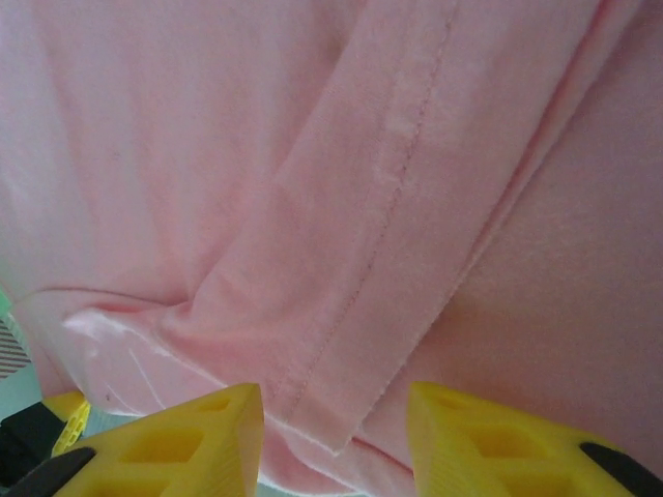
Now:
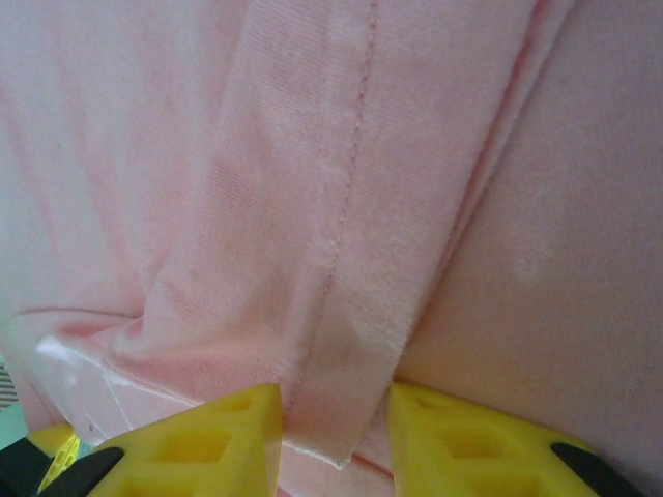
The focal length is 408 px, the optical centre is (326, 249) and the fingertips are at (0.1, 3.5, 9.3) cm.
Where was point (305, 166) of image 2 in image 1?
[351, 206]
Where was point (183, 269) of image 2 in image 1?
[235, 269]
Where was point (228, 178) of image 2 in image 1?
[285, 204]
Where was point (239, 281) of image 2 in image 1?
[281, 284]
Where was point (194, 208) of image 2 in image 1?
[250, 223]
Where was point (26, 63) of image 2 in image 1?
[98, 87]
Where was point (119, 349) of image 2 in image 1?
[167, 326]
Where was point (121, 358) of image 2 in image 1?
[167, 334]
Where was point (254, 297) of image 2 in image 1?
[291, 298]
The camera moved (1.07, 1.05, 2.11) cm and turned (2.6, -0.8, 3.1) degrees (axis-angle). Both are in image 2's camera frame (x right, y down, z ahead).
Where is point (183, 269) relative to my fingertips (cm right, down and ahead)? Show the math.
Match in image 1: (235, 269)
Lens distortion: small
With the camera's turn undone = (235, 269) rotated by (-2.6, 0.8, -3.1) degrees = (242, 292)
Disparity in x = 242 - 183 = 59 px
Pixels from centre = 242 - 326 = -84 px
Depth = (focal length × move right - pixels from centre × move ahead) / disparity = (408 × 1.07 - (-84) × 2.11) / 59 = (436.56 - (-177.24)) / 59 = 613.8 / 59 = 10.4 cm
Right of the camera = (x - centre x) × depth / focal length = (183 - 326) × 10.4 / 408 = -3.6 cm
Down from the camera = (y - centre y) × depth / focal length = (269 - 249) × 10.4 / 408 = 0.5 cm
Offset = (right, down, depth) - fingertips = (-3.6, 0.5, 10.4) - (0.1, 3.5, 9.3) = (-3.7, -3.0, 1.1) cm
If I closed now, would that point be between the fingertips? no
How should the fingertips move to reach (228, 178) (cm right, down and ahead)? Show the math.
Match in image 1: (285, 204)
Lens distortion: small
With the camera's turn undone = (285, 204) rotated by (-2.6, 0.8, -3.1) degrees = (289, 225)
Disparity in x = 289 - 228 = 61 px
Pixels from centre = 289 - 326 = -37 px
Depth = (focal length × move right - pixels from centre × move ahead) / disparity = (408 × 1.07 - (-37) × 2.11) / 61 = (436.56 - (-78.07)) / 61 = 514.63 / 61 = 8.4 cm
Right of the camera = (x - centre x) × depth / focal length = (228 - 326) × 8.4 / 408 = -2.0 cm
Down from the camera = (y - centre y) × depth / focal length = (178 - 249) × 8.4 / 408 = -1.5 cm
Offset = (right, down, depth) - fingertips = (-2.0, -1.5, 8.4) - (0.1, 3.5, 9.3) = (-2.1, -5.0, -0.9) cm
If I closed now, would that point be between the fingertips? no
